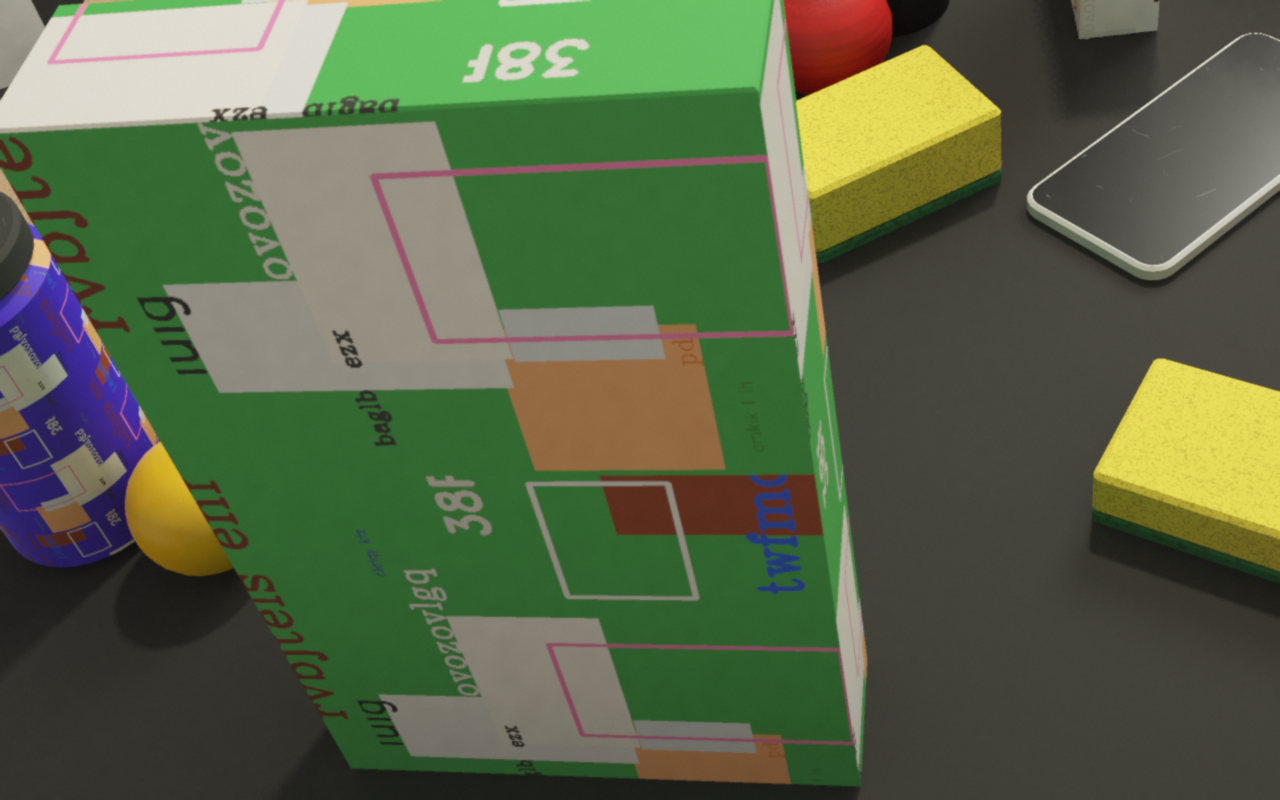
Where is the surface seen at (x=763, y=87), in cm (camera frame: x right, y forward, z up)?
(2.6, 34.9, 6.6)

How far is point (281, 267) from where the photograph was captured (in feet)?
1.31

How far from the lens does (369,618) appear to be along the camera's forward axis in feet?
1.68

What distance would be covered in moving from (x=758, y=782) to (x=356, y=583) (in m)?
0.16

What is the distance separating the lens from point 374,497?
0.47 m

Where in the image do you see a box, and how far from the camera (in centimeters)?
(479, 361), 41.6 centimeters

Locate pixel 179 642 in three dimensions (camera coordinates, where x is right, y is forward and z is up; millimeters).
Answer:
(-178, 641, -94)

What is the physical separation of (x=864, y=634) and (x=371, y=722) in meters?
0.17

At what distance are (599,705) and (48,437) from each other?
0.790 ft

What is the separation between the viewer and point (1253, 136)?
2.353 ft

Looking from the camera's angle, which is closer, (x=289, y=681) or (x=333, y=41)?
(x=333, y=41)

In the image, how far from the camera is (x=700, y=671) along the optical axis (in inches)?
20.10

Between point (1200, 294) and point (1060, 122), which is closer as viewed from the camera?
point (1200, 294)

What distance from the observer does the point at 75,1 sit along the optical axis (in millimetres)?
2118

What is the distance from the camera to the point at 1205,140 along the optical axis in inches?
28.38

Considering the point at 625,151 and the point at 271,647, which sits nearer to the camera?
the point at 625,151

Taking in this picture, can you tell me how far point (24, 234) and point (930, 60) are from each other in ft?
1.28

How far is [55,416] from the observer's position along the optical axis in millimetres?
618
